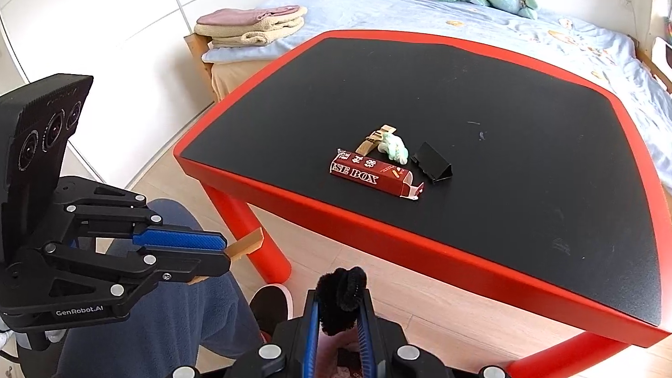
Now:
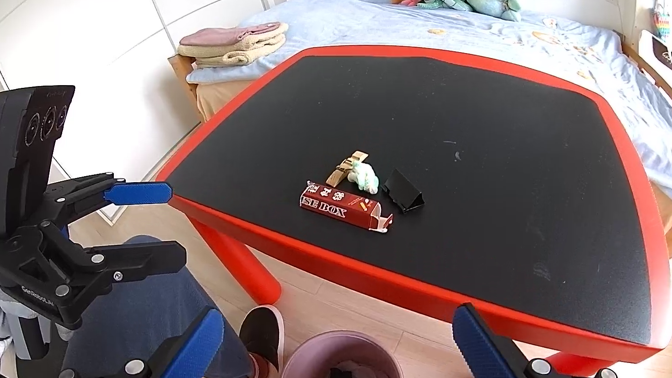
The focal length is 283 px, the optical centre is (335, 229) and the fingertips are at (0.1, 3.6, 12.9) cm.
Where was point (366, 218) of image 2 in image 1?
[398, 186]
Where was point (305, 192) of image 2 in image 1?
[336, 159]
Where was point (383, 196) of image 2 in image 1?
[413, 166]
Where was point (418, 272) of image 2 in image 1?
[447, 238]
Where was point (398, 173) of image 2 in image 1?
[428, 146]
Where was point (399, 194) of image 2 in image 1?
[429, 165]
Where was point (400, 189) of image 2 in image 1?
[429, 161]
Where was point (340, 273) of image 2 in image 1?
[371, 239]
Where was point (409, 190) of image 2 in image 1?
[439, 161]
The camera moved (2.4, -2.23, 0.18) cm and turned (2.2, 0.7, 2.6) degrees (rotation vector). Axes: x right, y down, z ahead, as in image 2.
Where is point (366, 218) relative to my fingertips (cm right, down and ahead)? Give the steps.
In image 1: (398, 186)
Lens distortion: too large to triangulate
Depth by eye ~ 24.5 cm
Right of the camera = (x - centre x) * depth / focal length = (366 - 335) * 24.5 / 283 = 2.7 cm
Down from the camera = (y - centre y) * depth / focal length = (218 - 229) * 24.5 / 283 = -1.0 cm
Offset = (right, down, depth) - fingertips = (2.7, -1.0, 24.5) - (0.1, 3.6, 12.9) = (2.6, -4.6, 11.6) cm
Is that point where the fingertips would close? no
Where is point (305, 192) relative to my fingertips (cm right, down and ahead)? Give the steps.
In image 1: (336, 159)
Lens distortion: small
Without the rotation = (336, 159) rotated by (-2.2, -0.7, -2.6) degrees = (330, 171)
Parallax in x = 330 - 305 = 25 px
Pixels from centre = 330 - 335 = -5 px
Depth = (focal length * move right - pixels from centre * move ahead) / parallax = (283 * 2.4 - (-5) * 0.18) / 25 = (679.2 - (-0.9)) / 25 = 680.1 / 25 = 27.2 cm
Right of the camera = (x - centre x) * depth / focal length = (305 - 335) * 27.2 / 283 = -2.9 cm
Down from the camera = (y - centre y) * depth / focal length = (192 - 229) * 27.2 / 283 = -3.6 cm
Offset = (right, down, depth) - fingertips = (-2.9, -3.6, 27.2) - (0.1, 3.6, 12.9) = (-3.0, -7.2, 14.3) cm
Is that point where the fingertips would close? no
